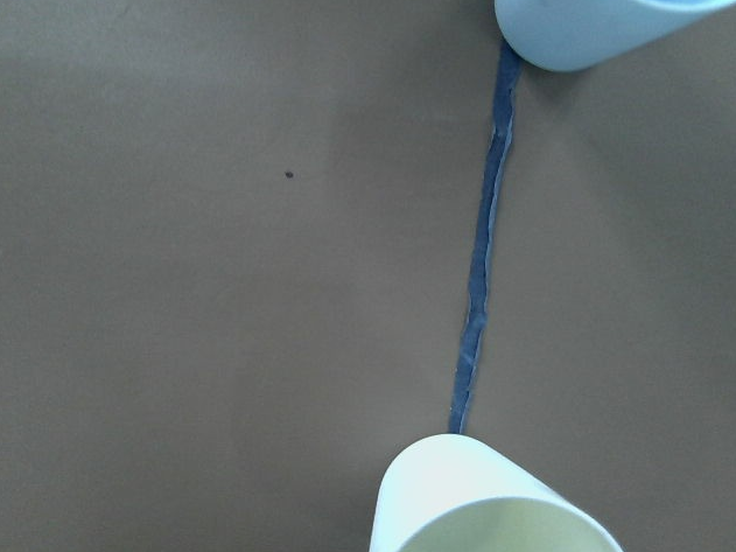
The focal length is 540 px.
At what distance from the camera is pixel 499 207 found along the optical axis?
0.229 metres

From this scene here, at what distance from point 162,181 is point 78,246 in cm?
4.2

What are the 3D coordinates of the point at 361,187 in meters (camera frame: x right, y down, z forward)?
(-0.003, -0.037, 0.225)

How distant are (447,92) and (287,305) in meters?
0.110

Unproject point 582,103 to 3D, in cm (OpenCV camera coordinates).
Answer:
(9.1, -7.3, 23.0)

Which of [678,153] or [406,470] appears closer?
[406,470]

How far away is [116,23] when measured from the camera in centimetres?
21.7

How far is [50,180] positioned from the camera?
0.216 m

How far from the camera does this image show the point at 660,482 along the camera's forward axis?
0.235 metres

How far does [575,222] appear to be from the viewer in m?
0.231

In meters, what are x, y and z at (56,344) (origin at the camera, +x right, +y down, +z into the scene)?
(-0.125, 0.028, 0.218)

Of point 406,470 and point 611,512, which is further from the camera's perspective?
point 611,512

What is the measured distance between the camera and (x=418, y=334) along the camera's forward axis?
0.746ft

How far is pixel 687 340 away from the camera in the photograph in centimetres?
23.5

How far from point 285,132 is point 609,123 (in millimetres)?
137

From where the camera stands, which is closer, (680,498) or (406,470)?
(406,470)

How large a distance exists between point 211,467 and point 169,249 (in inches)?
3.59

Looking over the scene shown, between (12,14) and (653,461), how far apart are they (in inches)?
12.74

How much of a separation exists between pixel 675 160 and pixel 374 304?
143 mm

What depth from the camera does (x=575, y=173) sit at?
23.1 cm

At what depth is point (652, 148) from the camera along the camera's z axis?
0.233 m
